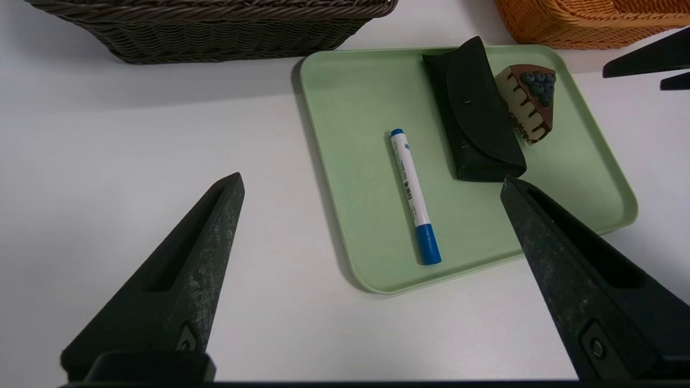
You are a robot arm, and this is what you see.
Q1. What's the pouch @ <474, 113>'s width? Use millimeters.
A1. 73

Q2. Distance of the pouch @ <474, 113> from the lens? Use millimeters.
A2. 378

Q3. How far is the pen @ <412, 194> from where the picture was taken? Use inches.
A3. 13.6

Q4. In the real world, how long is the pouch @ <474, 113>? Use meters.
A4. 0.164

